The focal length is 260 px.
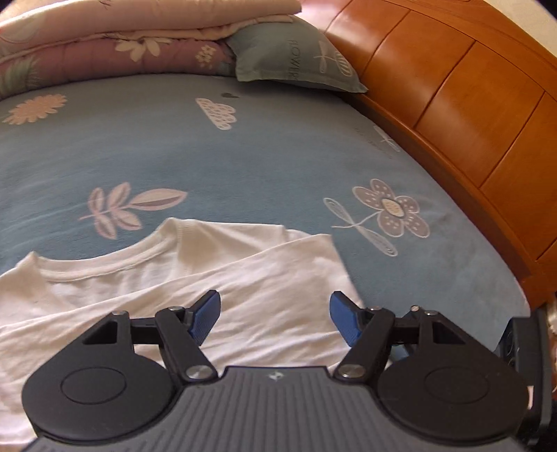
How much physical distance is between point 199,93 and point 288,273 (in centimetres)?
45.1

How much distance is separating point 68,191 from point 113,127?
0.154 metres

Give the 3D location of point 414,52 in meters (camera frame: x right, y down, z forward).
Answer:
(0.423, -0.559, 0.561)

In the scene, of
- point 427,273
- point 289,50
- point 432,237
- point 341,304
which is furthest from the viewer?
point 289,50

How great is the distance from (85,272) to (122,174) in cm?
13.8

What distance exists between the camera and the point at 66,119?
0.303 m

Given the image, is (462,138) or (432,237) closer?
(432,237)

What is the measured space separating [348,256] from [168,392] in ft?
0.918

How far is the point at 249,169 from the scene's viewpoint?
352 mm

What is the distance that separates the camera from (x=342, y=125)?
60.0 centimetres

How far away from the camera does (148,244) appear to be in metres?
0.225

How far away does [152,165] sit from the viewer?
29.4cm

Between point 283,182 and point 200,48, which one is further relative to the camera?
point 200,48

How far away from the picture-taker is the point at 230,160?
350 mm

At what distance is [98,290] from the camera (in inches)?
7.07

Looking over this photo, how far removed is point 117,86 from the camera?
0.423 m

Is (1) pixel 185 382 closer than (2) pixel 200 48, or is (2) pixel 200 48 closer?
(1) pixel 185 382

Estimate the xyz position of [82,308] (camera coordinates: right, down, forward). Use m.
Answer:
(-0.154, 0.059, 0.158)

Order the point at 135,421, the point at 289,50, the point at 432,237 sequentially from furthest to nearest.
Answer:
the point at 289,50, the point at 432,237, the point at 135,421

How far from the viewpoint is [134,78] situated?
465mm

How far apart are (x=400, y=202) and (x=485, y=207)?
1.018 ft

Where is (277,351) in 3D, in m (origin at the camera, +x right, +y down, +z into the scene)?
(0.002, 0.092, 0.190)

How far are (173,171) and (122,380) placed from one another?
289 millimetres
